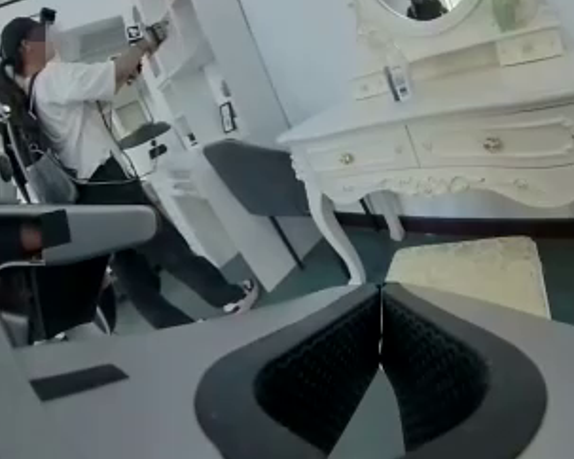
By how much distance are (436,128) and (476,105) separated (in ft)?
0.369

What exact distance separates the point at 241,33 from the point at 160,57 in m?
0.696

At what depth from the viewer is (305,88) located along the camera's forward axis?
1239 millimetres

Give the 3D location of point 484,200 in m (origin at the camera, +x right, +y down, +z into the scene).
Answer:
(0.772, -0.080, 0.973)

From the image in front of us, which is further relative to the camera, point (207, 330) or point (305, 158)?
point (305, 158)

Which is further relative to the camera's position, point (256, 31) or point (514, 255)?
point (256, 31)

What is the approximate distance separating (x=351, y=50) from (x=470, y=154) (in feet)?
2.343

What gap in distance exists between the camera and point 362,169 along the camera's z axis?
0.757 metres

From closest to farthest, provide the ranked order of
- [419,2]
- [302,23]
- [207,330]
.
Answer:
[207,330] < [419,2] < [302,23]

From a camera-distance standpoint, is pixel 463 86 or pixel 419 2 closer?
pixel 463 86

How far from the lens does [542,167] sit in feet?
1.271

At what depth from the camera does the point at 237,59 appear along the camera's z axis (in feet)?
4.216

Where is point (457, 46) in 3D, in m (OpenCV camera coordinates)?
(0.455, -0.503, 0.591)

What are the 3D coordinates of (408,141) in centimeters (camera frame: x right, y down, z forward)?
(27.6, -19.9, 60.6)

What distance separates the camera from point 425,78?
2.440 feet

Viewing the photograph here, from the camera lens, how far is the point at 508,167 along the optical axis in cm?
44.4

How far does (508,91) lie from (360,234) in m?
1.203

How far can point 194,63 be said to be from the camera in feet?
5.136

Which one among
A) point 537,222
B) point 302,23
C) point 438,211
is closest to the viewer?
point 537,222

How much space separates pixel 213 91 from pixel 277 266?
118.7 centimetres

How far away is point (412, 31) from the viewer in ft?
2.342

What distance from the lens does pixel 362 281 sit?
47.25 inches

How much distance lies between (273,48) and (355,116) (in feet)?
2.518
